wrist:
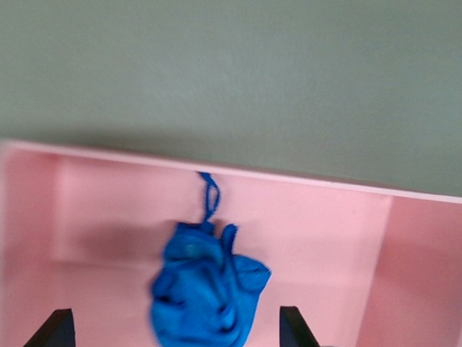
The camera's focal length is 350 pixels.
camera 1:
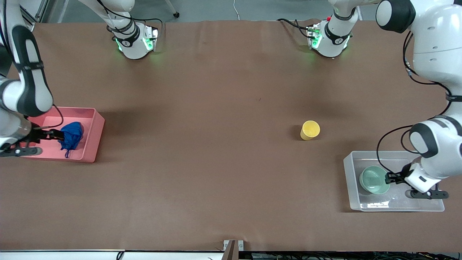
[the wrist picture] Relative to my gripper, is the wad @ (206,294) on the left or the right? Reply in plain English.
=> Right, that's it.
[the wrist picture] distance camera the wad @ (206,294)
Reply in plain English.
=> 265 millimeters, roughly.
